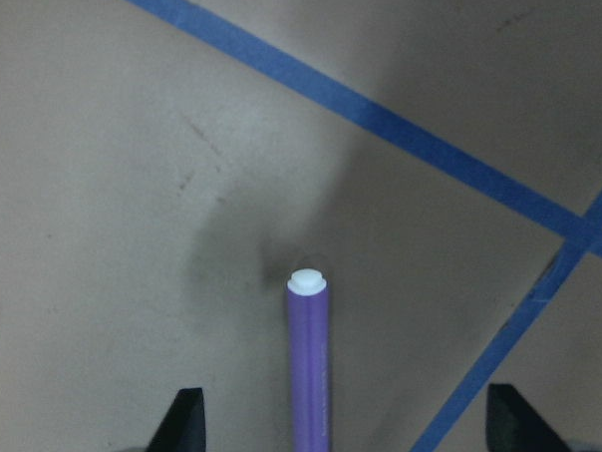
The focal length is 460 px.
Input: What distance separates the surface at (134,318) from the camera? Tell me briefly.
Output: The camera is 193 mm from the surface at (134,318).
Input: Estimate how far from the lens the surface at (111,433) is. Tell me briefly.
Output: 211 mm from the camera.
Input: what is distance of the surface at (187,79) to the camera
Tell me briefly.
Output: Around 163 mm.
